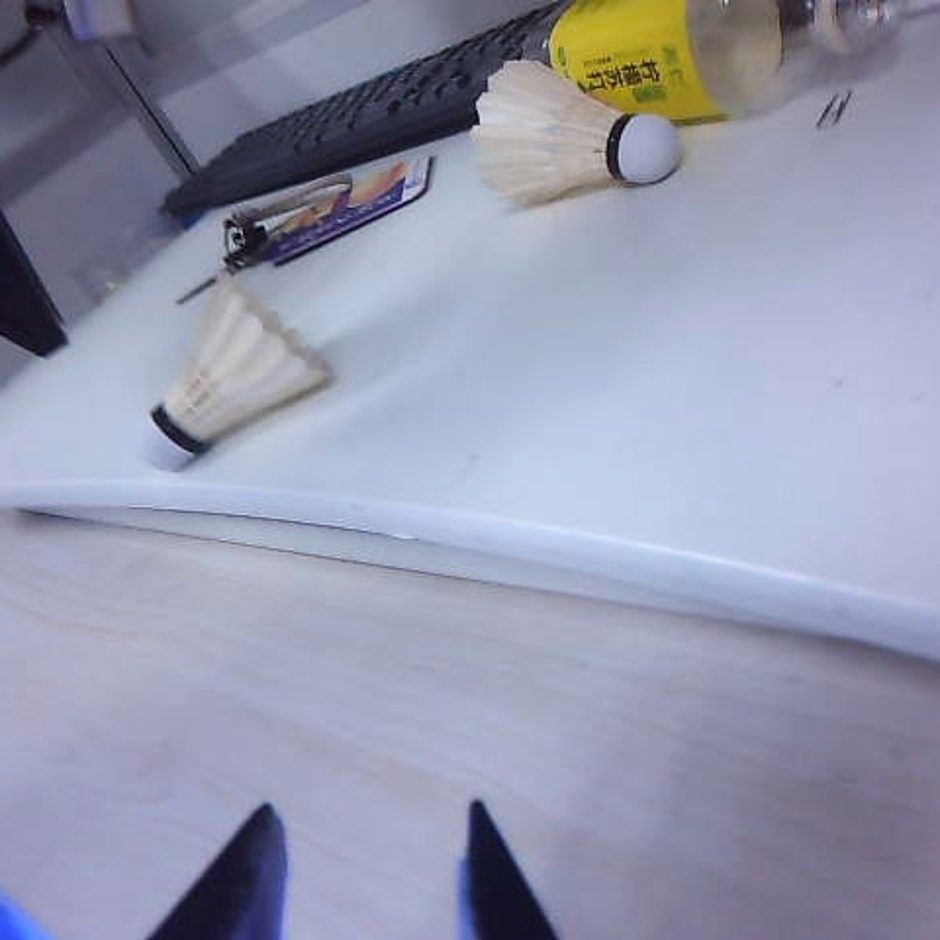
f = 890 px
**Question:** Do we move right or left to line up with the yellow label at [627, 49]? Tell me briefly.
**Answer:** My answer: right.

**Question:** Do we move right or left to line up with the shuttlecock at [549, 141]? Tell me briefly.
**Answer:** My answer: right.

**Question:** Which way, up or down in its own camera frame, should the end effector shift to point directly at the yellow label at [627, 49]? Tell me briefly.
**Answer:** Shift up.

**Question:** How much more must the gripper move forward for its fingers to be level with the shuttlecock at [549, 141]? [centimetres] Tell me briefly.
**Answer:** Close to 34.0 cm.

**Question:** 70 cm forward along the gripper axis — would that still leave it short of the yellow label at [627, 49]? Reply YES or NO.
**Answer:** NO

